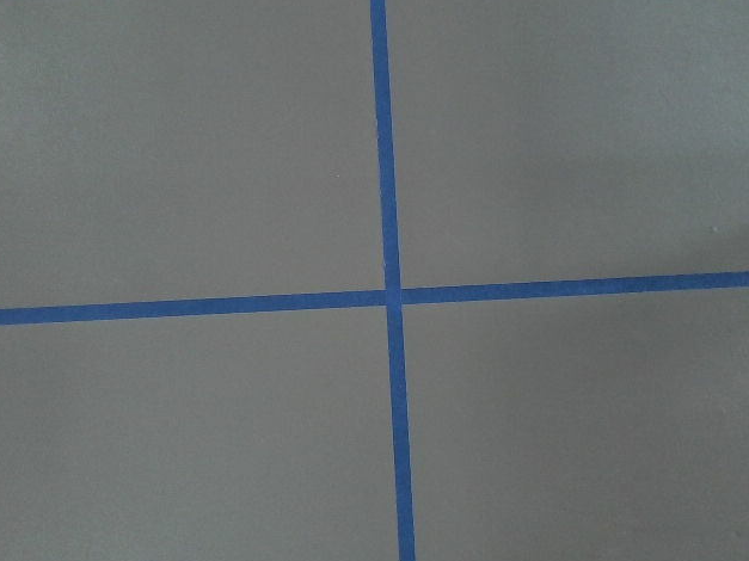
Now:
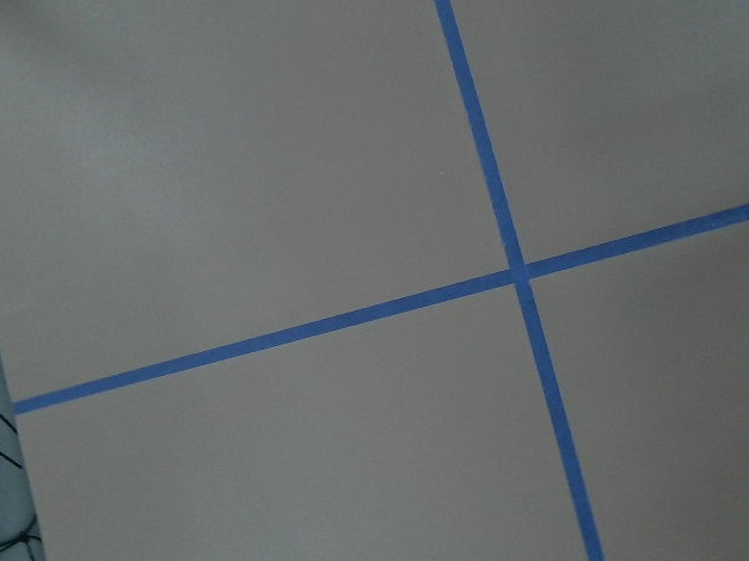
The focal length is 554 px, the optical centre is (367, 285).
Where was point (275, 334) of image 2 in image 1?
[119, 306]
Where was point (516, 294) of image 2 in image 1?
[386, 316]
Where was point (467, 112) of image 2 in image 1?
[378, 122]
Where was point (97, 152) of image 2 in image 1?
out of view
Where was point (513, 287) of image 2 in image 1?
[384, 308]
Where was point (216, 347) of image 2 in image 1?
[46, 307]
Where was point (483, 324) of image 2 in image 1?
[346, 340]
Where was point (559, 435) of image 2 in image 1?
[398, 468]
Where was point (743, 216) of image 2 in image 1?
[610, 288]
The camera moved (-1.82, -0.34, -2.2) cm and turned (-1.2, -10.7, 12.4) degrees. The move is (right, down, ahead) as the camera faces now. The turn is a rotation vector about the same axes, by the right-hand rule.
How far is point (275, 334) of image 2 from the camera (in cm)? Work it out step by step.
In image 1: (119, 306)
Lens distortion: small
With the camera's turn undone = (119, 306) rotated by (1.2, 10.7, -12.4) degrees = (243, 332)
Shift in x = 243 - 275 = -32 px
Pixels from centre = 243 - 367 = -124 px
Depth = (focal length * move right - pixels from centre * move ahead) / shift = (554 * (-1.82) - (-124) * (-2.2)) / (-32) = (-1008.28 - 272.8) / (-32) = -1281.08 / (-32) = 40.0 cm
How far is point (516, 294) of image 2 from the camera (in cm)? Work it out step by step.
In image 1: (386, 316)
Lens distortion: small
With the camera's turn undone = (386, 316) rotated by (1.2, 10.7, -12.4) degrees = (496, 289)
Shift in x = 496 - 516 = -20 px
Pixels from centre = 496 - 367 = 129 px
Depth = (focal length * move right - pixels from centre * move ahead) / shift = (554 * (-1.82) - 129 * (-2.2)) / (-20) = (-1008.28 - (-283.8)) / (-20) = -724.48 / (-20) = 36.2 cm
